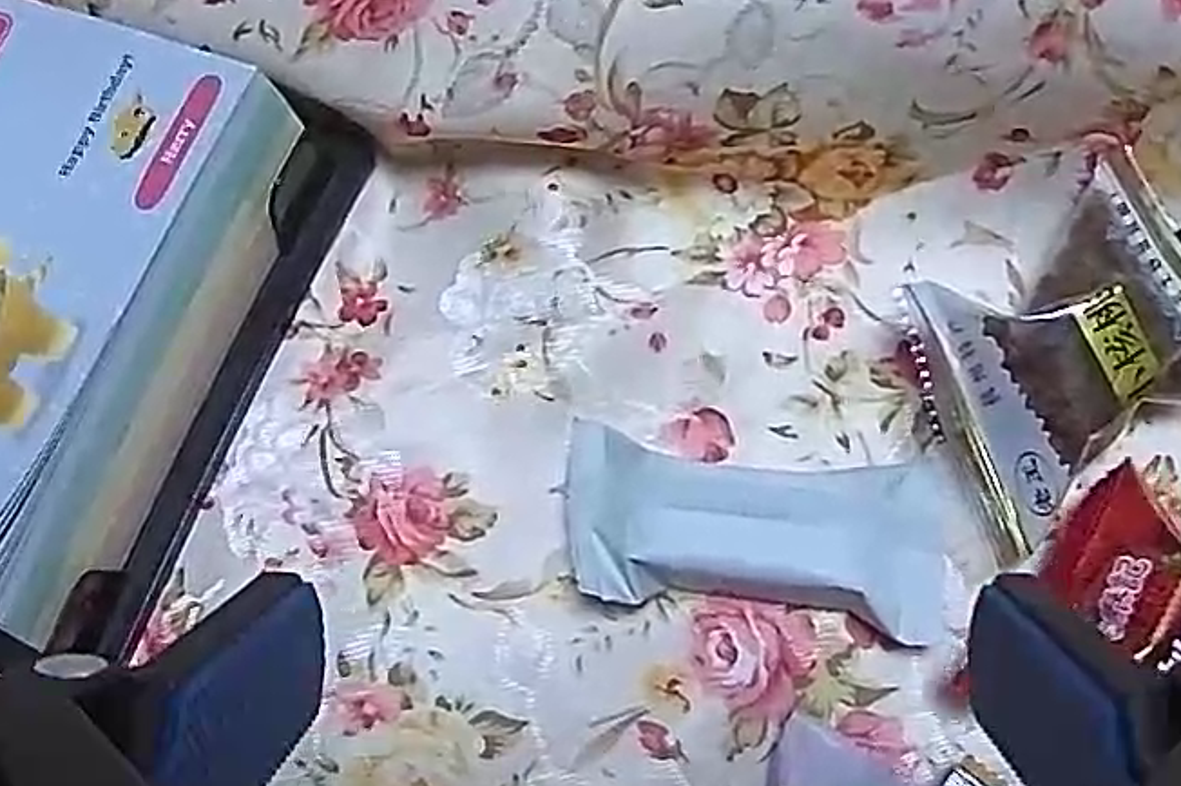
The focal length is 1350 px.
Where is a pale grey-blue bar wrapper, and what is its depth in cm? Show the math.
Position in the image: (739, 535)
Edges: (563, 515), (992, 559)
Apparent size = √((992 − 563)² + (559 − 515)²) = 431 px
Real size ≈ 9.1 cm
Distance = focal length × real size ÷ apparent size = 1350 × 9.1 ÷ 431 = 28.5 cm
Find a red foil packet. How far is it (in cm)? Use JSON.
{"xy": [1156, 571], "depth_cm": 25.4}
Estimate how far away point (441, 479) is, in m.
0.29
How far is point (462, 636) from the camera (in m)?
0.28
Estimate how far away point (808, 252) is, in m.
0.31
